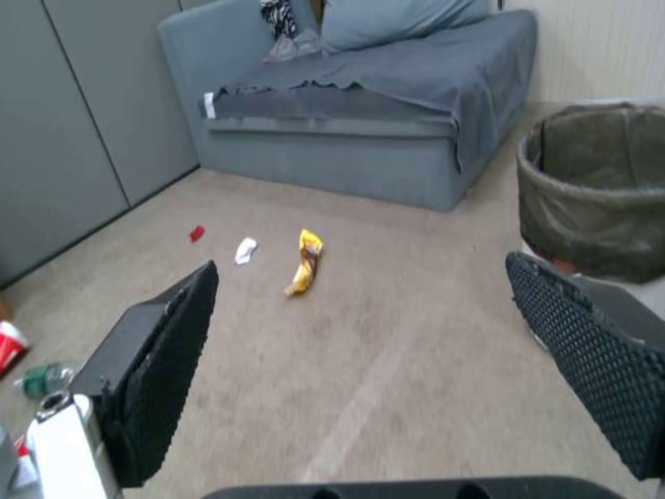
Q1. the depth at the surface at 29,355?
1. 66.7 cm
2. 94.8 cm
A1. 2

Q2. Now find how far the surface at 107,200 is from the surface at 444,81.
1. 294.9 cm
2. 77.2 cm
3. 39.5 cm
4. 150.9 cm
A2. 4

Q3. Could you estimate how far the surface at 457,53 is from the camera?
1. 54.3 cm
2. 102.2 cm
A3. 2

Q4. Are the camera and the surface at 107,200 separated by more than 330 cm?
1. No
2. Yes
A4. 1

